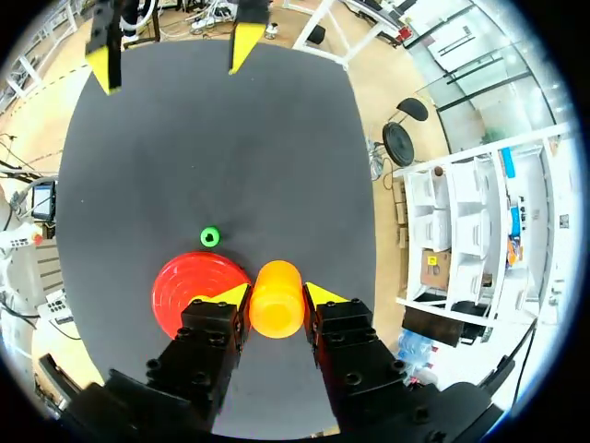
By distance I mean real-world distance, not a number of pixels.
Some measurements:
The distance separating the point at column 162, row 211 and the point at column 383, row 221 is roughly 148.6 centimeters.
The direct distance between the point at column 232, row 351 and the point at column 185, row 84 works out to 40.4 centimeters.
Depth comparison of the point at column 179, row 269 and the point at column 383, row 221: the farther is the point at column 383, row 221.
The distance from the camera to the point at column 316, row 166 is 35.6 centimeters.
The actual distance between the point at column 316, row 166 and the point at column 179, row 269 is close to 29.4 centimeters.
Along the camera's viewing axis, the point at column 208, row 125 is 29.0 centimeters out.
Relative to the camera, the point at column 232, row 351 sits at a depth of 6.7 centimeters.
